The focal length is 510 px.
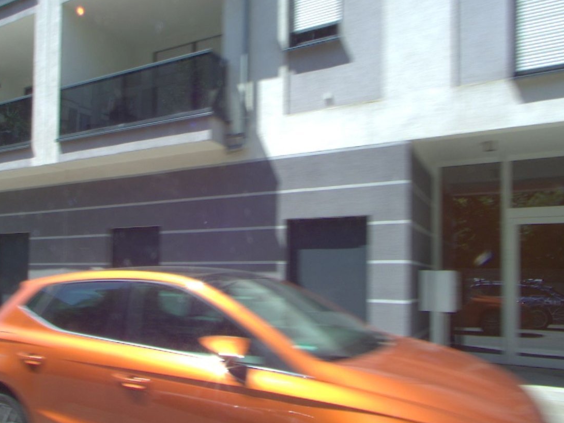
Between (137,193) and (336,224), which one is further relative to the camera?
(137,193)

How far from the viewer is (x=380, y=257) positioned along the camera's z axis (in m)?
6.97

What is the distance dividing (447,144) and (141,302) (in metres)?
6.15

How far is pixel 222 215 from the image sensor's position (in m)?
7.98

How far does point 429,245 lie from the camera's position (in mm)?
8666

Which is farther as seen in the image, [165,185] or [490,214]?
[490,214]

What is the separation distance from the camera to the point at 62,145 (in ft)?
28.8

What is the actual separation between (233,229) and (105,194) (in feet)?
9.06

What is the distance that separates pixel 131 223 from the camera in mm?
8675

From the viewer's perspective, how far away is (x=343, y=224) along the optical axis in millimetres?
7319

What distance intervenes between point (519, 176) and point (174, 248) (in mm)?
6872

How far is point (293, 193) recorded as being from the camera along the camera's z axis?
24.6 feet

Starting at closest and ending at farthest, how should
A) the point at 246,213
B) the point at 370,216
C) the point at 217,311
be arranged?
1. the point at 217,311
2. the point at 370,216
3. the point at 246,213

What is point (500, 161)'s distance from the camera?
898 centimetres

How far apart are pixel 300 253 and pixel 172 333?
10.8ft

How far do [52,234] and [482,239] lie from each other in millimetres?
9261

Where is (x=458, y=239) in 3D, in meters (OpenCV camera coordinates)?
(3.95, 0.65, 12.30)

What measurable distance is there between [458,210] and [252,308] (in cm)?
1046

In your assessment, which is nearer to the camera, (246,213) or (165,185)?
(246,213)

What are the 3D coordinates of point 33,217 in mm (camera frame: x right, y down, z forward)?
(-5025, 92, 9696)

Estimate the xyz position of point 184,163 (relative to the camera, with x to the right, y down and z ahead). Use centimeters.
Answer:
(-162, -76, 838)

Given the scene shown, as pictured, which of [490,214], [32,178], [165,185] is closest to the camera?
[165,185]

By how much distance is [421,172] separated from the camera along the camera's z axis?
26.1 ft
